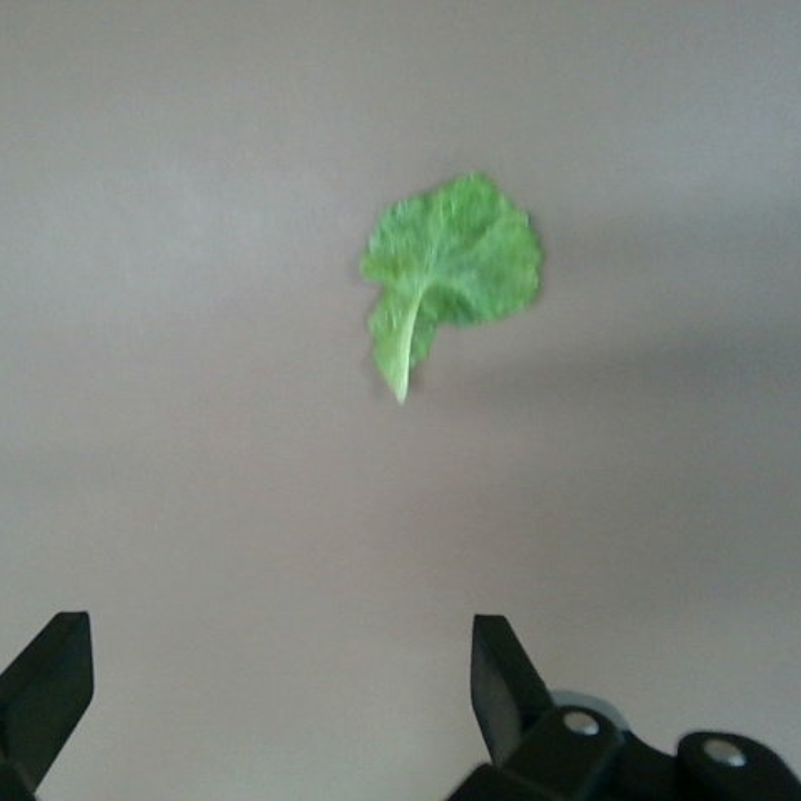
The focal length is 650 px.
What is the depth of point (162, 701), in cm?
64.0
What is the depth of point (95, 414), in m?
0.571
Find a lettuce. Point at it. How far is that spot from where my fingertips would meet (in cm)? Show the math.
Where the fingertips would meet: pixel (281, 652), depth ≈ 16.4 cm
Lettuce: pixel (456, 254), depth ≈ 48.3 cm
Forward = object depth - fingertip depth = 48.3 - 16.4 = 31.9 cm
Right of the fingertips ≈ 11.0 cm
Down from the fingertips ≈ -17.7 cm
Total distance = √(forward² + right² + down²) = √(31.9² + 11.0² + (-17.7)²) = 38.1 cm
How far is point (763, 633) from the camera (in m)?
0.538
